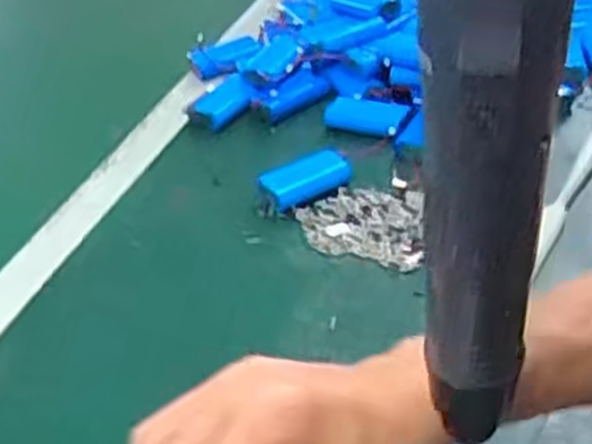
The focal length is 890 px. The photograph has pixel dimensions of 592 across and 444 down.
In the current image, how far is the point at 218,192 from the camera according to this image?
67.6 cm

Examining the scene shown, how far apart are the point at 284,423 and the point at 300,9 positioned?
639 mm

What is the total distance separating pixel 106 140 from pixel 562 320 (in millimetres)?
1079

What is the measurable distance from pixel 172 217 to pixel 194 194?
33 millimetres

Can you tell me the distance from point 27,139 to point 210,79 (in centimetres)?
55.7

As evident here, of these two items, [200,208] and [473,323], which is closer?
[473,323]

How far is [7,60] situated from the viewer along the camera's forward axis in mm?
1229

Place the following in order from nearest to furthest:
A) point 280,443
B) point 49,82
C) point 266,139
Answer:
point 280,443, point 266,139, point 49,82

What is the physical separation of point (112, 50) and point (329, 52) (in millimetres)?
674

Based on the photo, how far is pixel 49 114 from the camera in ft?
4.300

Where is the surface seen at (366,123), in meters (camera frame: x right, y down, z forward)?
(0.058, -0.081, 0.734)

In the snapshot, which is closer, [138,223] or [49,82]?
[138,223]

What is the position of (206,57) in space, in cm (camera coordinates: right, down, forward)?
(-7.9, -14.7, 81.1)

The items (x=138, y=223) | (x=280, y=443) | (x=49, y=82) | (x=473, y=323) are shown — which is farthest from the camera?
(x=49, y=82)

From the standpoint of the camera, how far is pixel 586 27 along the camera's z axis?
2.698ft

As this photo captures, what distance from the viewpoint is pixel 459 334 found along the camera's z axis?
10.61 inches

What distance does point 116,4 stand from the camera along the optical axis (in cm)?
135.4

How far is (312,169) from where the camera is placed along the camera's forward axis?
2.213ft

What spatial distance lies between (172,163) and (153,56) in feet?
2.454

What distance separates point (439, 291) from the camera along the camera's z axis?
0.861ft

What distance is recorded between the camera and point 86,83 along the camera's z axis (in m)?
1.351

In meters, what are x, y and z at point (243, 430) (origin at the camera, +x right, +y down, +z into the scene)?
(-0.018, 0.071, 0.303)

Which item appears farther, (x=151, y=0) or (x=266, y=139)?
(x=151, y=0)
